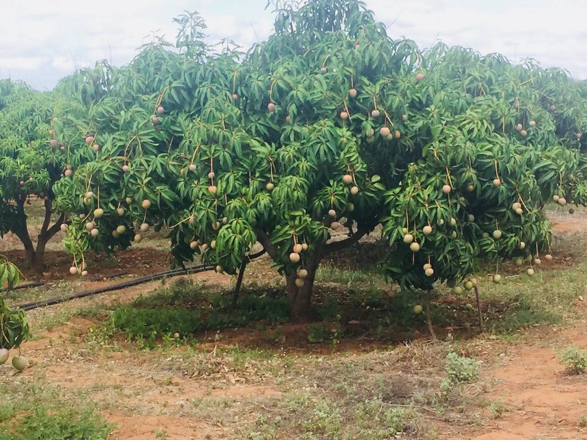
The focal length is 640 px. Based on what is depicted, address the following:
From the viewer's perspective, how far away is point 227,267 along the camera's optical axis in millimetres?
6734

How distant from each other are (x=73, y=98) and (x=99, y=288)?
145 inches

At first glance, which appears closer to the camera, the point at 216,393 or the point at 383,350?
the point at 216,393

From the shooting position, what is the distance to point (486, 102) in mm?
7430

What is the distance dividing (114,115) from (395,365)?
13.6 feet

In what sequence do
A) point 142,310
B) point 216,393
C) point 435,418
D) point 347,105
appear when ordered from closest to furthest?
point 435,418
point 216,393
point 347,105
point 142,310

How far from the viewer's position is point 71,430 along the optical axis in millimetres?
4465

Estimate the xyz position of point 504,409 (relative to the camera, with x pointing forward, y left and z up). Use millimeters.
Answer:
(5016, -1654, -1492)

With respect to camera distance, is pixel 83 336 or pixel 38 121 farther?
pixel 38 121

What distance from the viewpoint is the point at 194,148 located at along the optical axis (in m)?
6.70

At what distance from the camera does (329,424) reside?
474 cm

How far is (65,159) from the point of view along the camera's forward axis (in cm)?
803

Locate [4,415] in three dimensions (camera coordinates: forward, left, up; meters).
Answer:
(4.74, 2.14, -1.45)

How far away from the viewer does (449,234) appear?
6.89 metres

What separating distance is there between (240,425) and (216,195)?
2563mm

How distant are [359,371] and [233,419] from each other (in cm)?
157

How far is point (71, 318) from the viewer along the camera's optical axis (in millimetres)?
8695

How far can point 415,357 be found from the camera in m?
6.45

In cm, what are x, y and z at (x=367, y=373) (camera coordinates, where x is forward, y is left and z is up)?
(607, -70, -146)

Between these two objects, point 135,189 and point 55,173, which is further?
point 55,173

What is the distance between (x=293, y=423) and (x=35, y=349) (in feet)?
12.7

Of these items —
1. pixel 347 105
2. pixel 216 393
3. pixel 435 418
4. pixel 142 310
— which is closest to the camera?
pixel 435 418

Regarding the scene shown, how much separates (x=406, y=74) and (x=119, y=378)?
4.55m
